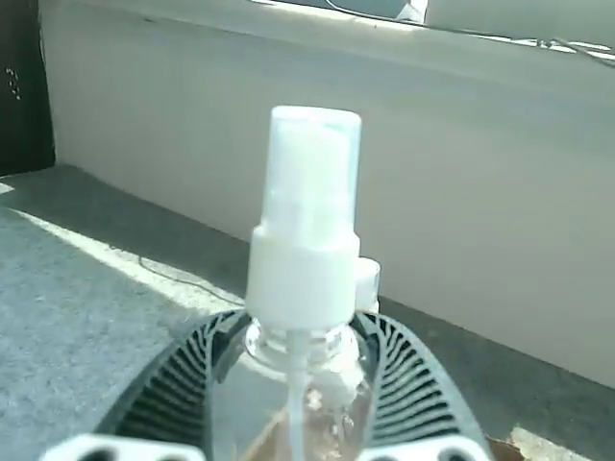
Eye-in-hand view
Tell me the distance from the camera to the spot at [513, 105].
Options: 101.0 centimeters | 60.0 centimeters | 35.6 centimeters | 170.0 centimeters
35.6 centimeters
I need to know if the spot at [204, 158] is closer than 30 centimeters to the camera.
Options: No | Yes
No
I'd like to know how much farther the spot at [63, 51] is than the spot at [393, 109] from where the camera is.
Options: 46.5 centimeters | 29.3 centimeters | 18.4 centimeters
18.4 centimeters
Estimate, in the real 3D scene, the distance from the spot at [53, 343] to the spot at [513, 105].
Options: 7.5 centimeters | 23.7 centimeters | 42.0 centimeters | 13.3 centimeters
42.0 centimeters
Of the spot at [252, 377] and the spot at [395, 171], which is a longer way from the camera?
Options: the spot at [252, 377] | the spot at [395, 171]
the spot at [395, 171]
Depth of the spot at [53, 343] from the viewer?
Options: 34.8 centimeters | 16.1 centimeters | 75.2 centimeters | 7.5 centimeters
34.8 centimeters
